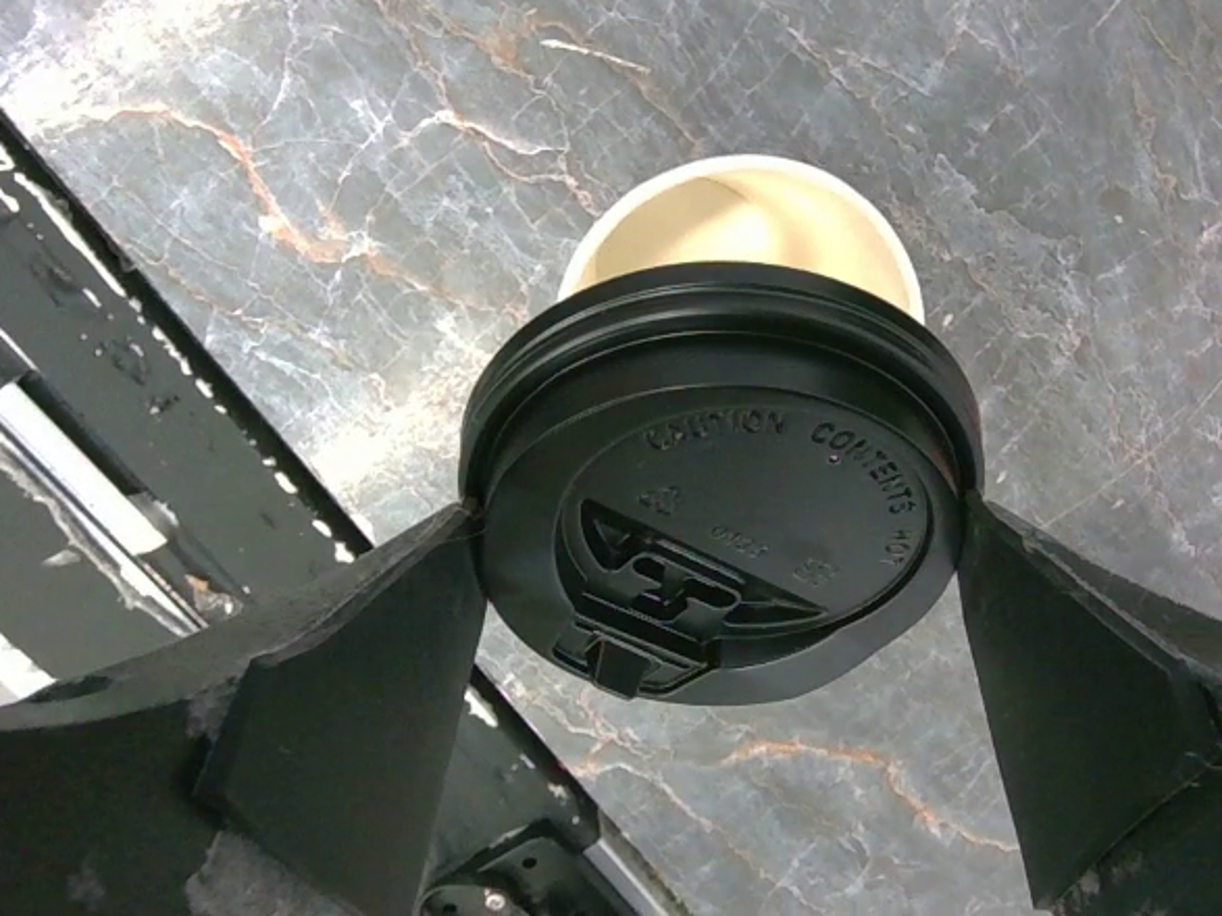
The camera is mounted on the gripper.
The real width of the black lid at (719, 463) is roughly eight centimetres.
Checking the black lid at (719, 463) against the outer cup at (744, 209), the one with less depth is the black lid.
A string stretched from the outer cup at (744, 209) to the black lid at (719, 463) would measure nine centimetres.
